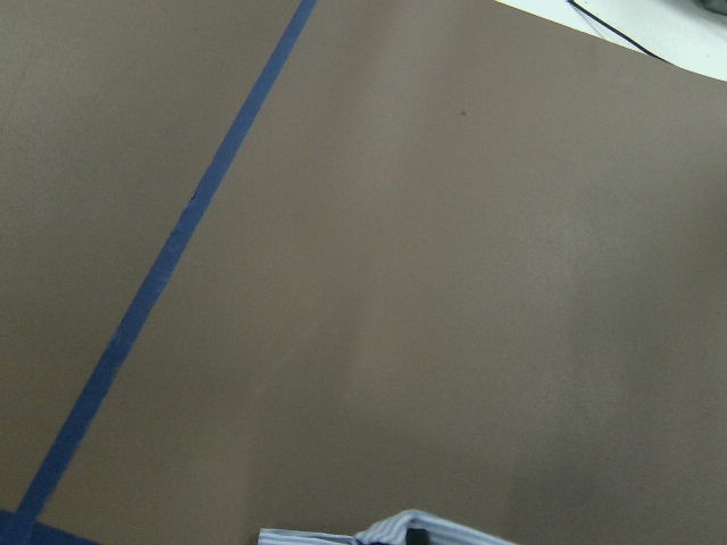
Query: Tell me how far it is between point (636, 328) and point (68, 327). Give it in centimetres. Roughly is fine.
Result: The distance is about 29 centimetres.
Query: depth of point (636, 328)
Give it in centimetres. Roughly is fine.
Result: 29 centimetres, roughly.
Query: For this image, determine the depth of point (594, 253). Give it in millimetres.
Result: It's about 305 millimetres away.
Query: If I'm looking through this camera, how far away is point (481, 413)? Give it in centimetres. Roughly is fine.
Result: About 25 centimetres.
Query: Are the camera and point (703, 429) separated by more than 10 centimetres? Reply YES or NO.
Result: YES
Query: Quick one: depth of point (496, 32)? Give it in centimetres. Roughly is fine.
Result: Around 37 centimetres.
